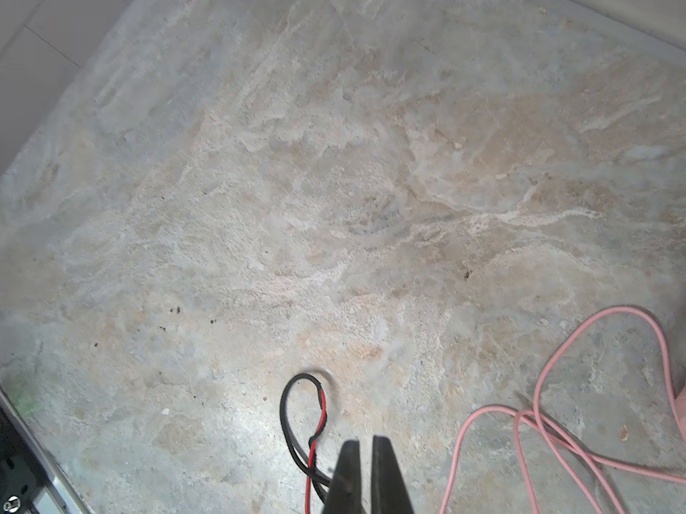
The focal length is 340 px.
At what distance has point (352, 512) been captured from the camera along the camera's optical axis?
66mm

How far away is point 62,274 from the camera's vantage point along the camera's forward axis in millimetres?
460

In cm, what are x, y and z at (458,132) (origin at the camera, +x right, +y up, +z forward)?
(12.3, 12.3, 35.7)

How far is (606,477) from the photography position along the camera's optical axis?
0.874 ft

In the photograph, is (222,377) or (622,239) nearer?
(622,239)

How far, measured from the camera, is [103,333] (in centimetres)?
42.7

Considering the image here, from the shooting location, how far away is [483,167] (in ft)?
1.127

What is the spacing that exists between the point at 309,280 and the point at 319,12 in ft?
1.034

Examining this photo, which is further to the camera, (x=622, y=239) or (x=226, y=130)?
(x=226, y=130)

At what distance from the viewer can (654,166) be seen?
0.301 metres

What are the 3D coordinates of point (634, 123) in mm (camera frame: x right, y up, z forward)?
(281, 119, 312)

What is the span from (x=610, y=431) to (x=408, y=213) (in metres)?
0.253

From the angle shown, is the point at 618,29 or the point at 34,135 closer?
the point at 618,29

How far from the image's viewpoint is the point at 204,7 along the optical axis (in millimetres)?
486

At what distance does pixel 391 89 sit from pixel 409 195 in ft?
0.397

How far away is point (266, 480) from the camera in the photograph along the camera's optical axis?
34.2 cm

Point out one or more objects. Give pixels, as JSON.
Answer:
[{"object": "long black-and-red cable", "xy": [302, 410]}]

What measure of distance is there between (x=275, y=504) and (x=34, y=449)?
0.302 meters
